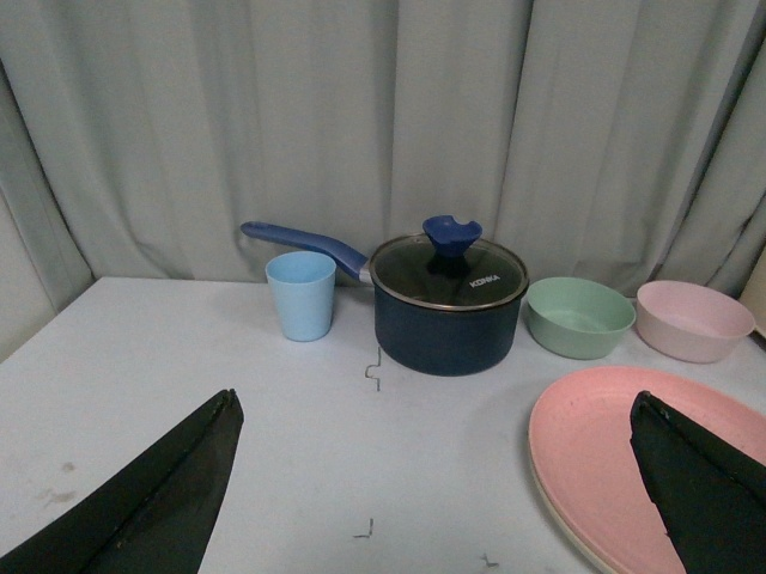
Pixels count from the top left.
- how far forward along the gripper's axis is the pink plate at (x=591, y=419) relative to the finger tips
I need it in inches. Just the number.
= 9.7
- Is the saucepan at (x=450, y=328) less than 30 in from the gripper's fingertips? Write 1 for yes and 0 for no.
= 1
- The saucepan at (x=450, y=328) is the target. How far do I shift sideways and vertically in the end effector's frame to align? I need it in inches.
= 2.3 to the right, 7.6 down
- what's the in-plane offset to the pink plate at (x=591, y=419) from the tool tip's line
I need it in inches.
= 7.3 to the right, 9.9 down
